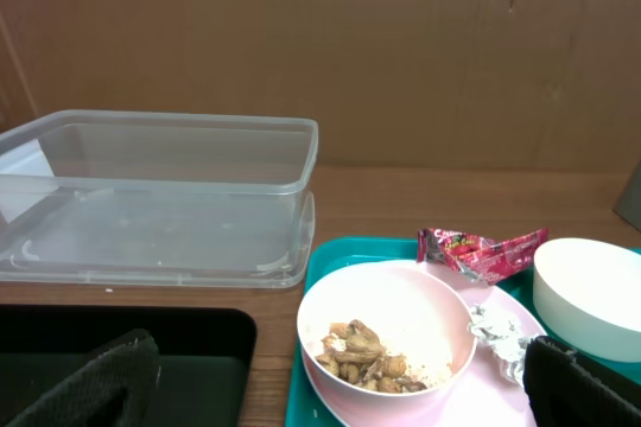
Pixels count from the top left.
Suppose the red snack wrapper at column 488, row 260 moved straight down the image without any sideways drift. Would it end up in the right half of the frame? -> yes
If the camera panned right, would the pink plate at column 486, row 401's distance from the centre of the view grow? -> no
